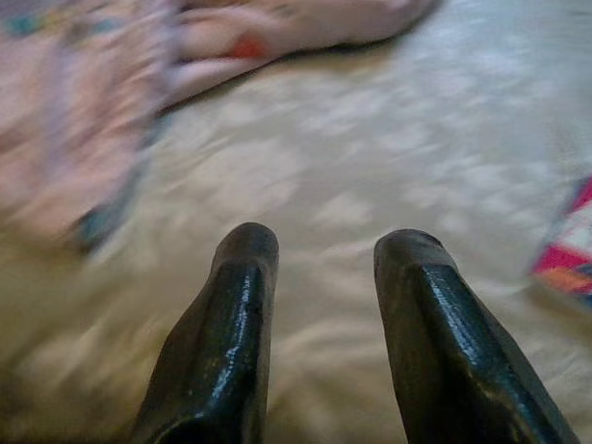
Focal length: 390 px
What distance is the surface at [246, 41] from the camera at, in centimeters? 52.4
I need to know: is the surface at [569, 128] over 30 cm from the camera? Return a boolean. true
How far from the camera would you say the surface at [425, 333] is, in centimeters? 6.4
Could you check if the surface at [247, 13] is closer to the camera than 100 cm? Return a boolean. true
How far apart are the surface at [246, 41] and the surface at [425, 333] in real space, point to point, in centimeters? 53.7
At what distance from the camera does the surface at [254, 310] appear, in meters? 0.066
